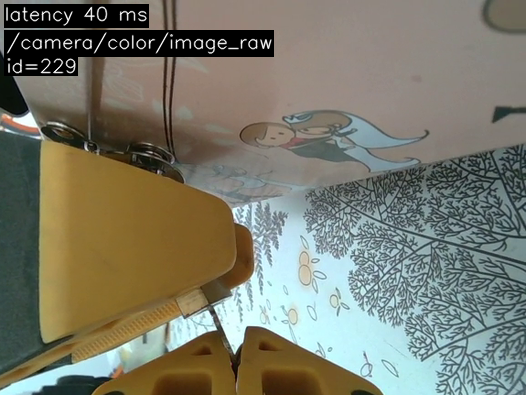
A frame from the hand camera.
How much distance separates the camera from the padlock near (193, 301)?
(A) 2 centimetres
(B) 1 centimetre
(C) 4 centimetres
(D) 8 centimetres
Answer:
D
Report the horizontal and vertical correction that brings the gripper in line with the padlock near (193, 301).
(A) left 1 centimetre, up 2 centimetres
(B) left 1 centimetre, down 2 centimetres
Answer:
A
